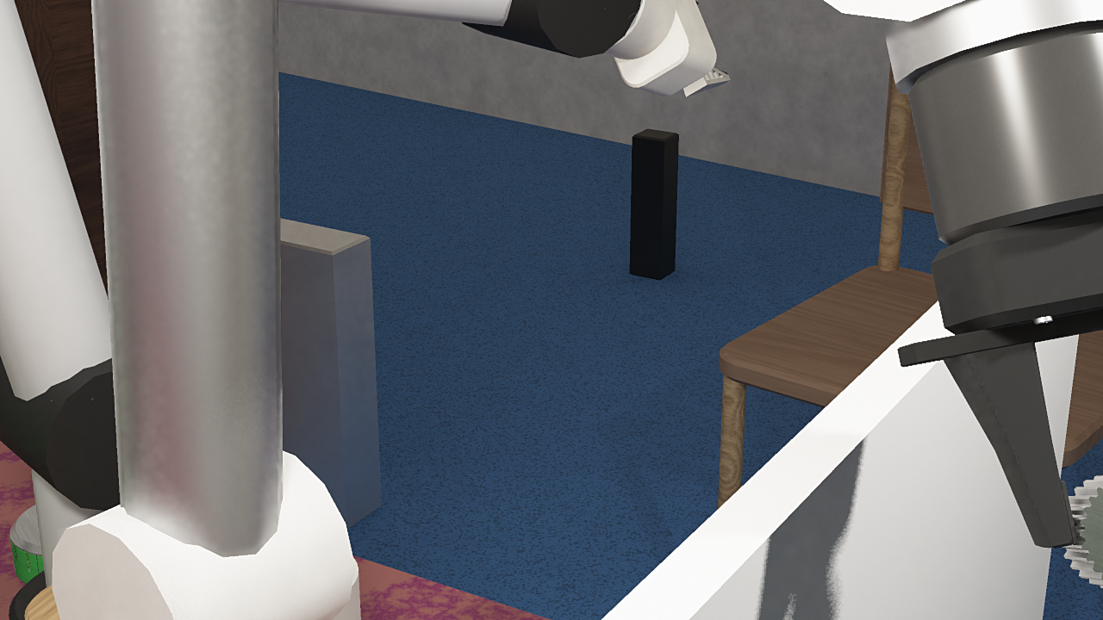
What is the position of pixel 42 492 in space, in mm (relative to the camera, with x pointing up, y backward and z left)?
(-108, -955, 299)

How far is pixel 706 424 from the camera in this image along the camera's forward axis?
9.232 ft

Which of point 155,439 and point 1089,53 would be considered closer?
point 1089,53

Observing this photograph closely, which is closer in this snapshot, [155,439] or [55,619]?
[155,439]

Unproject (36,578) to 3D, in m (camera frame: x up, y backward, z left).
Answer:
(-0.169, -1.025, 0.325)

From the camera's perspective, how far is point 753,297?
11.112 feet

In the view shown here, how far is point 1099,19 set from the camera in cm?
44.3

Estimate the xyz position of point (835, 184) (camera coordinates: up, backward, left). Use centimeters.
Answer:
(31.7, -411.2, -71.8)

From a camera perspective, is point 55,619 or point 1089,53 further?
point 55,619

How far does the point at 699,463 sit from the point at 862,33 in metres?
1.653

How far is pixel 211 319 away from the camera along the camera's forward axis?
2.243ft

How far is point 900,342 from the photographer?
0.617 meters

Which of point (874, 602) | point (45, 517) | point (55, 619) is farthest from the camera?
point (45, 517)

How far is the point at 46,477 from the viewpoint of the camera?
3.018ft

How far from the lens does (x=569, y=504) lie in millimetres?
2542

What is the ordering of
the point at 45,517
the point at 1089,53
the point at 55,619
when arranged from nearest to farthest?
the point at 1089,53 < the point at 55,619 < the point at 45,517

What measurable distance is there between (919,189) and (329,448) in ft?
3.077

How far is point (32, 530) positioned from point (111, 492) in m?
0.178

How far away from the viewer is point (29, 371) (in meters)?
0.913

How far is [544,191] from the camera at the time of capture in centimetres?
408.2

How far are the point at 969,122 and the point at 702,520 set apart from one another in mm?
2077

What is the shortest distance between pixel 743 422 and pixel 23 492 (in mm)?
968

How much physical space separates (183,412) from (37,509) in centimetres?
32.1
